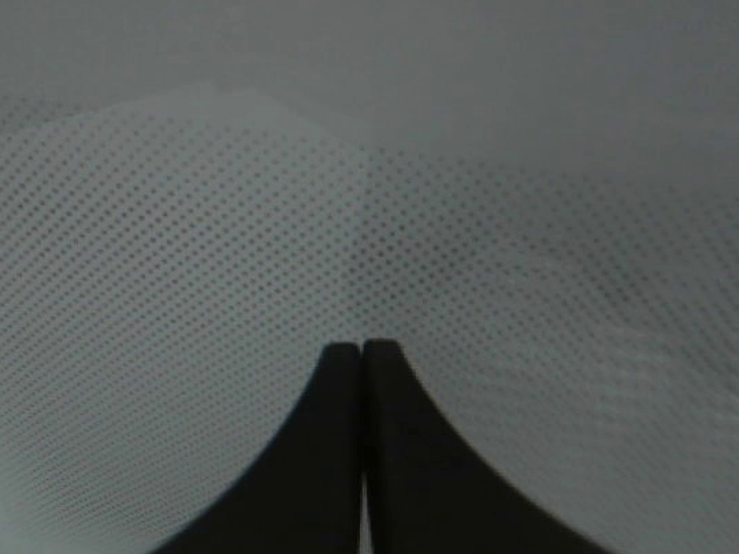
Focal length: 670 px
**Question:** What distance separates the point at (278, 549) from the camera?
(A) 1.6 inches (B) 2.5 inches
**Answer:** B

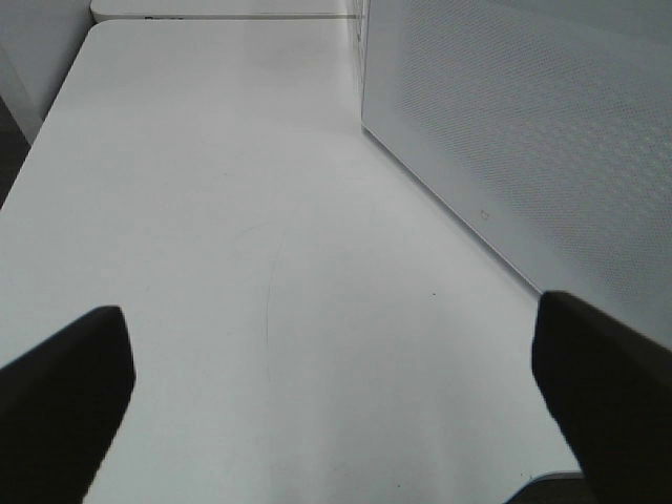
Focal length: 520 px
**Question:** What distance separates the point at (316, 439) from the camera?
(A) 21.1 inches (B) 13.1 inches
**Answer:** B

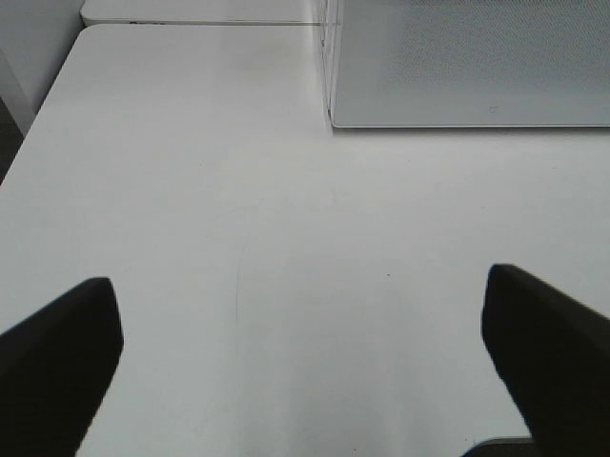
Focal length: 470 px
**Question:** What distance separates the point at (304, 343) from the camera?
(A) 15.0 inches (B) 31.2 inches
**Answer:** A

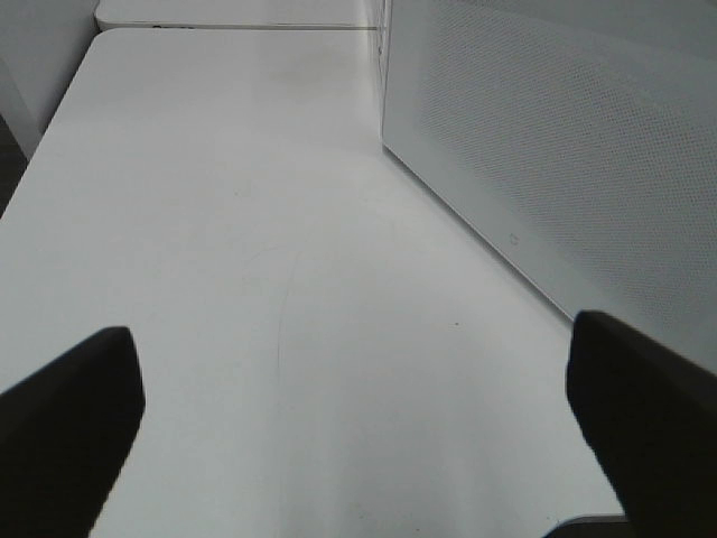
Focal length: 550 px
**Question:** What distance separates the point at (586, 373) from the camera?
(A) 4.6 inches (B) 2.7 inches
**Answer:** A

